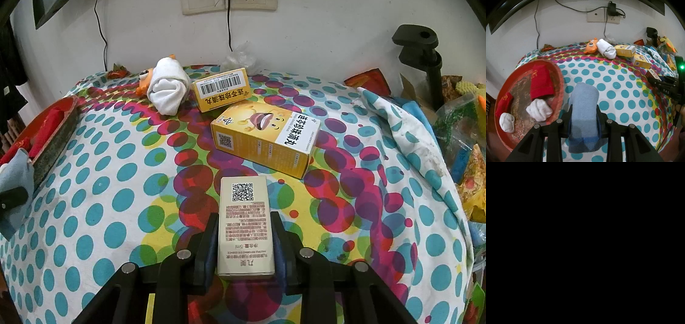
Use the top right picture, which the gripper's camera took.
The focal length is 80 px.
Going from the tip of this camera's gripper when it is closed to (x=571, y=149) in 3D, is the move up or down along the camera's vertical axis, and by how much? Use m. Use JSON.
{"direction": "down", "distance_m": 0.037}

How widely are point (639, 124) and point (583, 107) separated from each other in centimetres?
15.0

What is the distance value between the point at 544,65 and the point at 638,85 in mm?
282

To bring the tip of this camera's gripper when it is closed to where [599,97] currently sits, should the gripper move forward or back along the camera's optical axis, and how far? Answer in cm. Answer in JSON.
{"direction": "forward", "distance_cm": 5.0}

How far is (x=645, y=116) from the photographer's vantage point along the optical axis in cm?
13.4

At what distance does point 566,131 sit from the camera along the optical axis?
65mm

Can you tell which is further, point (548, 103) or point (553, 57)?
point (553, 57)

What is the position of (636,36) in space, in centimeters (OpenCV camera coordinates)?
(32.4, -30.1, 31.2)

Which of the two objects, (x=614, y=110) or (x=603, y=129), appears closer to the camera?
(x=603, y=129)

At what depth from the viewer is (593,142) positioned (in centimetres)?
6.3

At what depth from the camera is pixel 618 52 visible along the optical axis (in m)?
0.25

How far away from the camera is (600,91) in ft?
0.62

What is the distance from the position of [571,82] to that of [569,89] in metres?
0.02

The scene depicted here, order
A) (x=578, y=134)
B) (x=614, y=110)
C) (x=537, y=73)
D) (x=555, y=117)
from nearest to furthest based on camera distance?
(x=578, y=134), (x=555, y=117), (x=614, y=110), (x=537, y=73)

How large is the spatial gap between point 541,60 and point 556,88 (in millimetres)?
130

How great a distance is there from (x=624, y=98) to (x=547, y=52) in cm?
37.8

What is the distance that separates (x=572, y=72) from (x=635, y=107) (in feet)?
0.67

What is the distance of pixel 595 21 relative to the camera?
26.4 cm

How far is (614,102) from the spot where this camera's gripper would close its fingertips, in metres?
0.08

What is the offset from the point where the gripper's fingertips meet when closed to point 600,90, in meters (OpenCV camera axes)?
(0.043, -0.023, 0.060)

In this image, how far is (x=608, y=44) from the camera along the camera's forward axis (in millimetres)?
232

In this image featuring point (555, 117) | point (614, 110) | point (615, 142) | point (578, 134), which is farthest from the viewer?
point (614, 110)

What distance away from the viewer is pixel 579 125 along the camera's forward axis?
2.99 inches

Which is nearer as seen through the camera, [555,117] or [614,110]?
[555,117]

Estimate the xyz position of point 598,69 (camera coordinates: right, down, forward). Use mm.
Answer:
(44, -52, 234)

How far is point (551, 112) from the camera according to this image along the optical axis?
0.15 metres

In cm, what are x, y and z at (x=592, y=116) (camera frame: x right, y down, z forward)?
(1.0, 3.4, 8.1)
